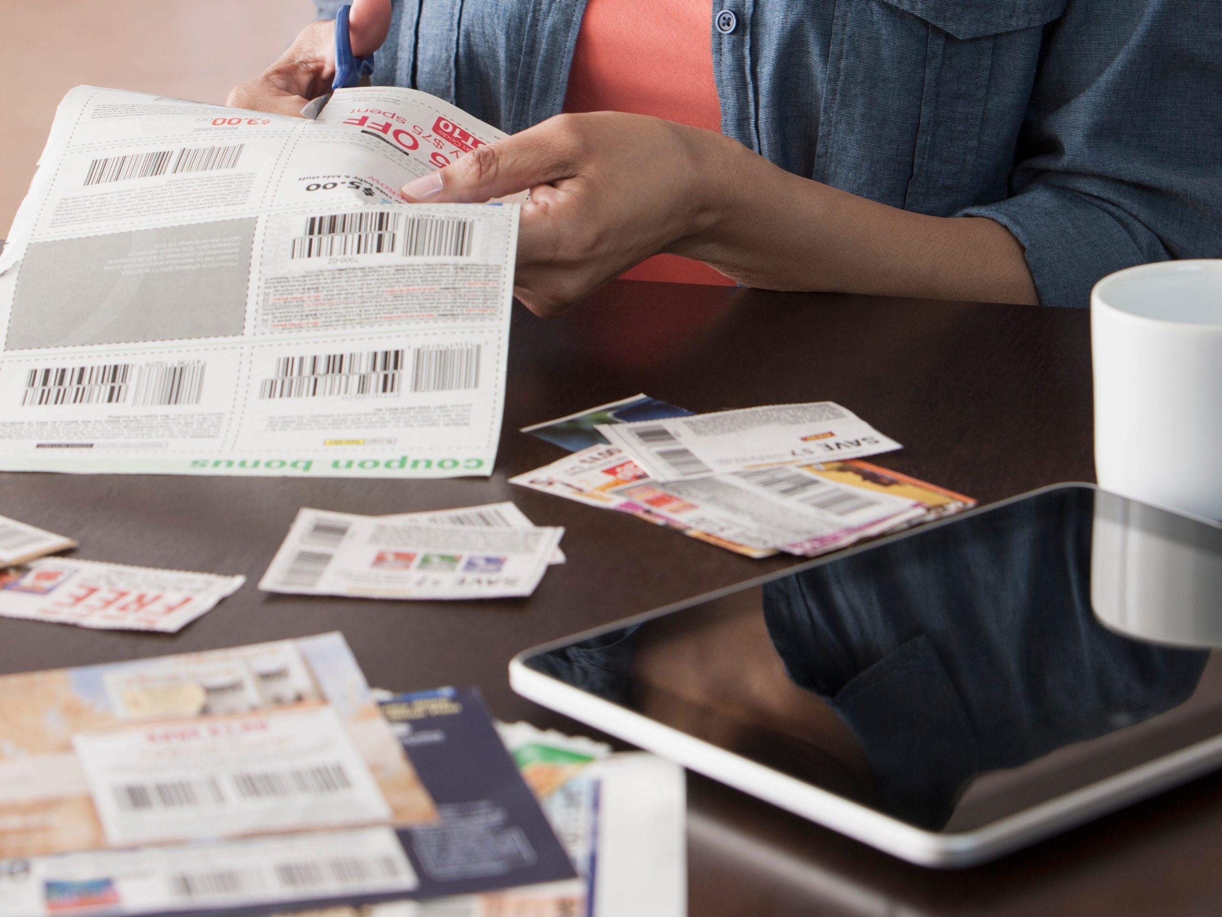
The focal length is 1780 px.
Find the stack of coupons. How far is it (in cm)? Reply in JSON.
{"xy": [738, 476], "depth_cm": 68.5}
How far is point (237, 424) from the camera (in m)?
0.72
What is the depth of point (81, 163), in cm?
81.1
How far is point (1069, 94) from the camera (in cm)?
100.5
